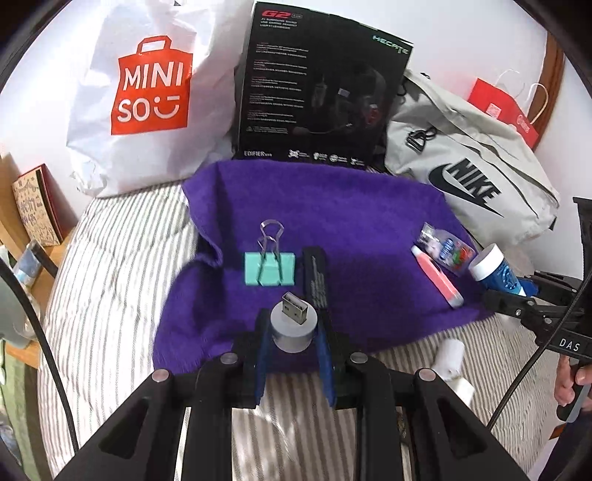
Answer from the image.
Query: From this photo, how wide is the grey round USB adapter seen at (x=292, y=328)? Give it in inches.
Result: 0.9 inches.
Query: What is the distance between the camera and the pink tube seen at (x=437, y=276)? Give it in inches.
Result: 8.6 inches.
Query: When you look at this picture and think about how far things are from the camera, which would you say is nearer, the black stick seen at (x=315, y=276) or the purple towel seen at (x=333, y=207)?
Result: The black stick.
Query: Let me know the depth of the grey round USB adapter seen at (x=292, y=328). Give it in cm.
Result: 10.5 centimeters.
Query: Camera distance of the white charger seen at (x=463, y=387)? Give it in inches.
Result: 5.3 inches.
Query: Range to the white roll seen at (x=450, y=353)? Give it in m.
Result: 0.154 meters.
